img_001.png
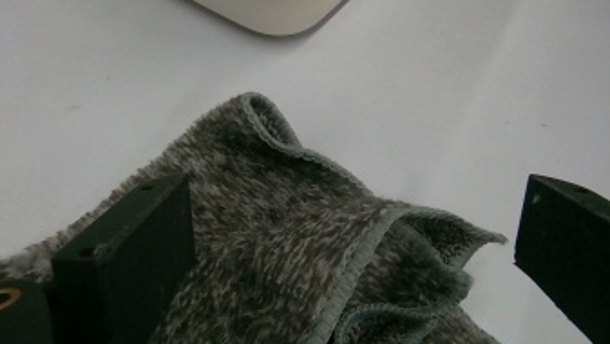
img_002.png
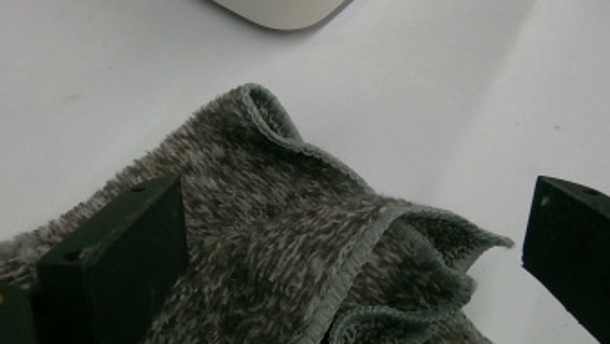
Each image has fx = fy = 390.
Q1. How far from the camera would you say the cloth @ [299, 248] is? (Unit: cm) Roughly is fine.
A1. roughly 11 centimeters

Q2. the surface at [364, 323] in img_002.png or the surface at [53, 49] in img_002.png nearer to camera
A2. the surface at [364, 323] in img_002.png

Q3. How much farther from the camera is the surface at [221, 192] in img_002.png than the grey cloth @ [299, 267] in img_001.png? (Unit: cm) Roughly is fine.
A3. 3 centimeters

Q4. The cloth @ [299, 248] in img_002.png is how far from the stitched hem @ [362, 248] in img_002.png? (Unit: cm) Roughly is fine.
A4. roughly 2 centimeters

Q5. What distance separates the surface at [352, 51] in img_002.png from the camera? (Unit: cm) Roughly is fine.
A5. roughly 21 centimeters

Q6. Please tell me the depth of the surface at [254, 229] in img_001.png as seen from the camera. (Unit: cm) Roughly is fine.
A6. roughly 14 centimeters

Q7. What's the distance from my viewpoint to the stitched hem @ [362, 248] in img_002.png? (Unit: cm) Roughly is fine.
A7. roughly 11 centimeters

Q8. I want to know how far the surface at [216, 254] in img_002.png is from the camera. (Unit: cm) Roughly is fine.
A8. roughly 12 centimeters

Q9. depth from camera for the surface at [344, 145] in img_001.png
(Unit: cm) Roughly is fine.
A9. roughly 19 centimeters

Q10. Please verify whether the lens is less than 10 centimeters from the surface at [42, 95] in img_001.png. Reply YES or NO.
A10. NO

